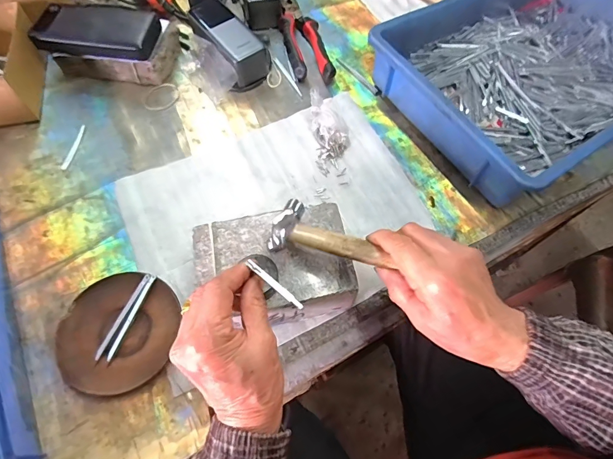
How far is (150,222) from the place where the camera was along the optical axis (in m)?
0.43

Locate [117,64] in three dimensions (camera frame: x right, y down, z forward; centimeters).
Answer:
(-26.0, -22.8, 51.7)

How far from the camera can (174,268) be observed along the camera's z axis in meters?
0.41

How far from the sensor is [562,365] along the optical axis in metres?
0.27

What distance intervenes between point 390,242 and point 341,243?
43 mm

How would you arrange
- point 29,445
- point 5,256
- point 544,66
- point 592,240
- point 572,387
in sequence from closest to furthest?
point 572,387
point 29,445
point 5,256
point 544,66
point 592,240

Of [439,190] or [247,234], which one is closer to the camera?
[247,234]

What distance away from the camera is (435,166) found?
49.1 centimetres

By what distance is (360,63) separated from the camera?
0.58 metres

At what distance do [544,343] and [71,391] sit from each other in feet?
1.33

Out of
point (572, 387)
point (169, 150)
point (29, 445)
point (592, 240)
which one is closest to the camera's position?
point (572, 387)

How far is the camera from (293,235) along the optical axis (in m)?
0.33

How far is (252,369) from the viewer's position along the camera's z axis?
0.825 feet

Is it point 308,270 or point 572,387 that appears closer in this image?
point 572,387

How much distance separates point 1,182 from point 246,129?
0.30 metres

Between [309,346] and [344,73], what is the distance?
40.7 cm

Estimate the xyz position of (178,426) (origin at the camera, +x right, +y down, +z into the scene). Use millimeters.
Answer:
(-117, 180, 343)

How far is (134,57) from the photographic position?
501 millimetres

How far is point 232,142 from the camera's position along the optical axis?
0.49 m

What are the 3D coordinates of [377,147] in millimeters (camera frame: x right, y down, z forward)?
(94, -109, 500)

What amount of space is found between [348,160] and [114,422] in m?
0.38

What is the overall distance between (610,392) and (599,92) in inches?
18.27

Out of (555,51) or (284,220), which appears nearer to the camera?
(284,220)
